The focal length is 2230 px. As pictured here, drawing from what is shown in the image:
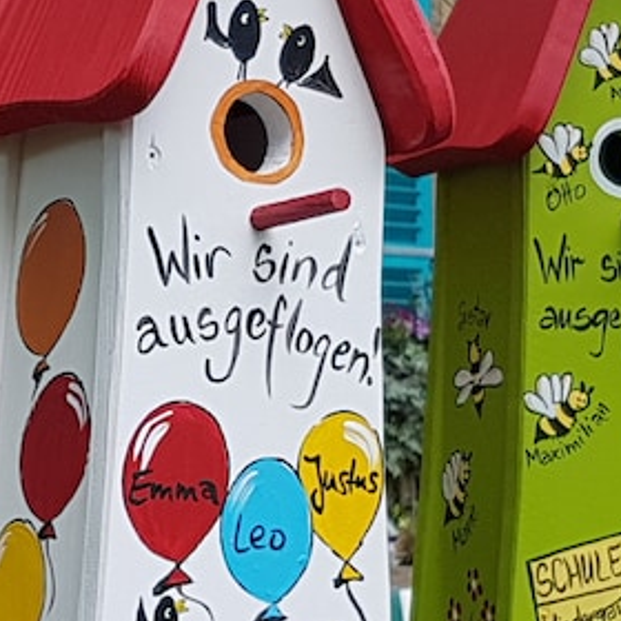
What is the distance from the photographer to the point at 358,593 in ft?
9.43

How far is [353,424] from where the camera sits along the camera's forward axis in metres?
2.91

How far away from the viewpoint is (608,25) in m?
3.47

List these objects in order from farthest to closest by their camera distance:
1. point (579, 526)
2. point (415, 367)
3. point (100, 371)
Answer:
point (415, 367), point (579, 526), point (100, 371)

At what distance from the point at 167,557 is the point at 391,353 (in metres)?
6.37

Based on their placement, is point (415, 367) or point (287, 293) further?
point (415, 367)

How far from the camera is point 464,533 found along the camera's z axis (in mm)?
3429

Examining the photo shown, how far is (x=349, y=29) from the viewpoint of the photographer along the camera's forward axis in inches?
117

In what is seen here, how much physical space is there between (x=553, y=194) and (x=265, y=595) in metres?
0.89

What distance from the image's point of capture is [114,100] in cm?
263

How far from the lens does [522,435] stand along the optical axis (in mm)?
3276

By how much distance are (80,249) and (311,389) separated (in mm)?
345

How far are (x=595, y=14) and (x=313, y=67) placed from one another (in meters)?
0.70

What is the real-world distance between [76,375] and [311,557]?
1.23ft

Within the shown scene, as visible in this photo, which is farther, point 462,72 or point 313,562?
point 462,72

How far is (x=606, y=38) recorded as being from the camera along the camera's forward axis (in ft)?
11.4

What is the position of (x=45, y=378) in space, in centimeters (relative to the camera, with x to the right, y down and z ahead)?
(-34, 9, 285)

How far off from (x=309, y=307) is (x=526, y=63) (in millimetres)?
674

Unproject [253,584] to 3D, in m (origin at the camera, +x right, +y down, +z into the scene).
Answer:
(-0.07, 0.34, 2.77)

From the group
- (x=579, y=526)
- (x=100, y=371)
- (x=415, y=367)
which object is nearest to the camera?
(x=100, y=371)

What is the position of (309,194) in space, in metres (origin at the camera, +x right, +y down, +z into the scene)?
(0.00, -0.15, 2.87)

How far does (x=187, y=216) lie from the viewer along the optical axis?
2757 millimetres
